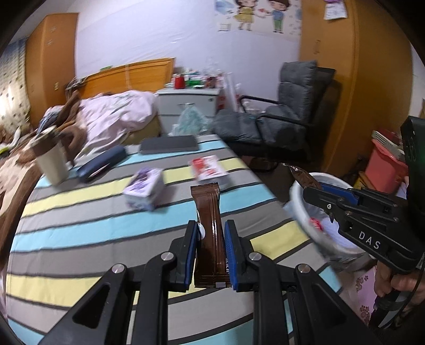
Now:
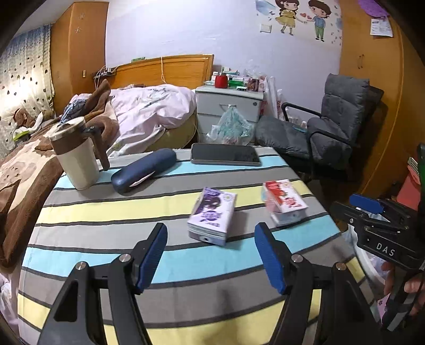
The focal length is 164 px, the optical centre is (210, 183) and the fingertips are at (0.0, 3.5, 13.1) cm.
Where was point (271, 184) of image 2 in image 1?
[197, 160]
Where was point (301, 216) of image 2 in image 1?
[227, 185]
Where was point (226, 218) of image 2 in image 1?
[150, 186]
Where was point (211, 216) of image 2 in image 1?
[139, 186]
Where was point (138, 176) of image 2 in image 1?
[96, 168]
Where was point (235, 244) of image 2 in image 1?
[163, 209]
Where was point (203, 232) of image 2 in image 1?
[134, 199]
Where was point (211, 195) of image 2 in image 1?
[143, 172]
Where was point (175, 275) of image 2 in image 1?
[115, 235]
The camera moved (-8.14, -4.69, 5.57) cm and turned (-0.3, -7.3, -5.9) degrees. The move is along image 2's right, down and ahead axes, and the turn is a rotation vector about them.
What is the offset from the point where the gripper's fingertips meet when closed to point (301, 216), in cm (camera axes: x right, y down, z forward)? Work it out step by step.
In image 1: (227, 185)
Lens distortion: too large to triangulate
Depth by eye ≈ 22.5 cm
Right of the camera ≈ 14.4 cm
Down from the camera ≈ 5.3 cm
From the fingertips = (right, down, depth) - fingertips = (14.4, 5.3, 22.5) - (0.0, 3.5, 13.1) = (14.4, 1.8, 9.4) cm
Between the fingers? no
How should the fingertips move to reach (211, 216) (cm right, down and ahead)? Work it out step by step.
In image 1: (139, 186)
Lens distortion: too large to triangulate
Depth by eye ≈ 20.0 cm
Right of the camera = (x - centre x) * depth / focal length = (211 - 210) * 20.0 / 164 = 0.1 cm
Down from the camera = (y - centre y) * depth / focal length = (216 - 183) * 20.0 / 164 = 4.0 cm
From the fingertips = (right, down, depth) - fingertips = (0.1, 4.0, 20.0) - (0.0, 3.5, 13.1) = (0.1, 0.5, 6.9) cm
Between the fingers? no
